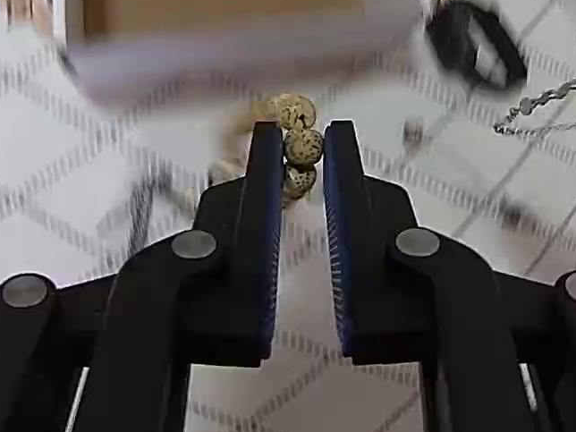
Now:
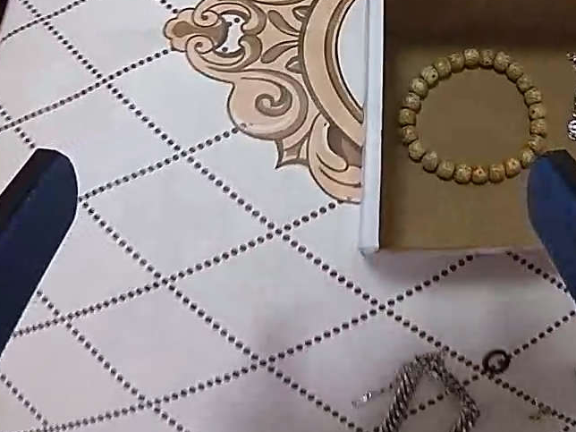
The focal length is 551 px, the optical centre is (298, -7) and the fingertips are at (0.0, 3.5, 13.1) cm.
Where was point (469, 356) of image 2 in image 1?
[192, 171]
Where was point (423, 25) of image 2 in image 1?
out of view
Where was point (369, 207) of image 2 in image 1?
[57, 17]
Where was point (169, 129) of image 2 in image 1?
out of view
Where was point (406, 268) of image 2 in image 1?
[119, 93]
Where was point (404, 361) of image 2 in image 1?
[138, 184]
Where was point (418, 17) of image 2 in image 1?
out of view
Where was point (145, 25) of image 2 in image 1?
out of view
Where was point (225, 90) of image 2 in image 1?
out of view
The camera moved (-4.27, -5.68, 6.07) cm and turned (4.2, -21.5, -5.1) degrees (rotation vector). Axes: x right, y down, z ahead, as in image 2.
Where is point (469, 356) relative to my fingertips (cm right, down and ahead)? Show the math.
Match in image 1: (192, 171)
Lens distortion: too large to triangulate
Estimated depth ≈ 21.5 cm
Right of the camera ≈ 8.3 cm
Down from the camera ≈ 17.6 cm
From the fingertips = (right, down, depth) − fingertips = (8.3, 17.6, 21.5) − (0.0, 3.5, 13.1) = (8.3, 14.1, 8.4) cm
Is that point where the fingertips would close? no
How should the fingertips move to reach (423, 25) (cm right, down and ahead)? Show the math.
Match in image 1: out of view, so can't triangulate
Estimated depth ≈ 28.0 cm
Right of the camera ≈ 6.5 cm
Down from the camera ≈ 1.6 cm
From the fingertips = (right, down, depth) − fingertips = (6.5, 1.6, 28.0) − (0.0, 3.5, 13.1) = (6.5, -1.9, 14.9) cm
Is that point where the fingertips would close? no
